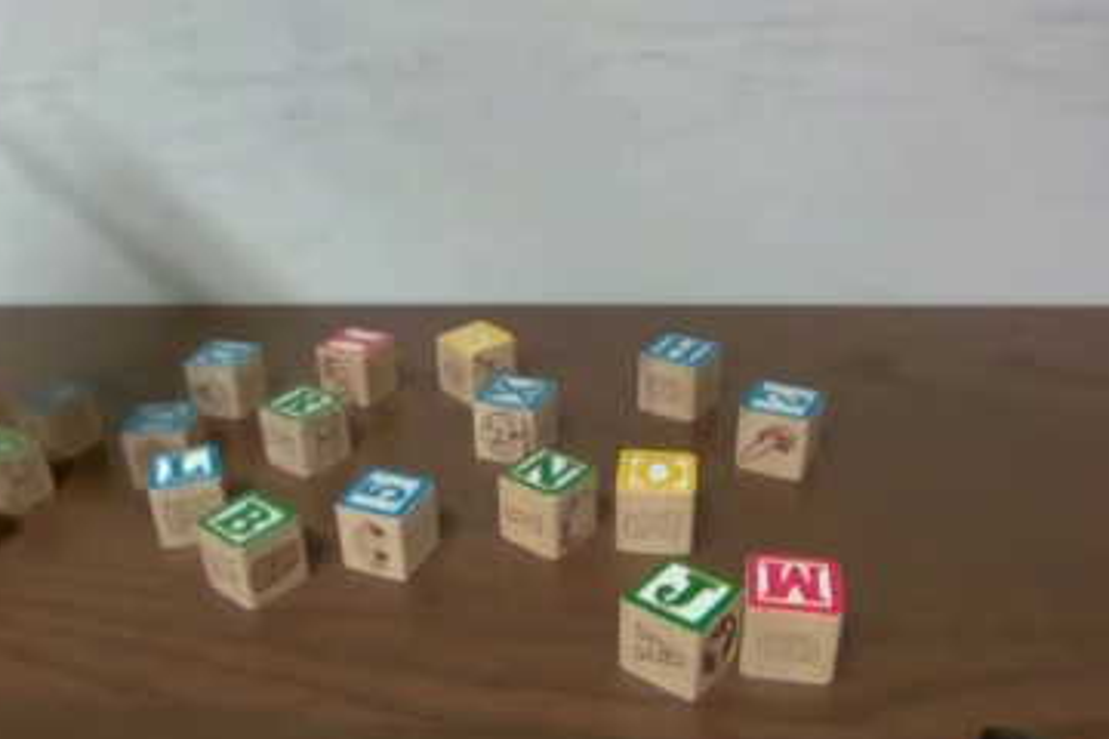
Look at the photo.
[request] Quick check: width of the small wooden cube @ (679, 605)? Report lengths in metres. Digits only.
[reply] 0.041
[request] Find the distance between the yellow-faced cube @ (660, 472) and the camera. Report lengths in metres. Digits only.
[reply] 0.391
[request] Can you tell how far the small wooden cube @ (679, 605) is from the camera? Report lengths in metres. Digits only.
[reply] 0.324
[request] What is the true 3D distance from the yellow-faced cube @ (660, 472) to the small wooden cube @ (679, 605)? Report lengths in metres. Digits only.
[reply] 0.081
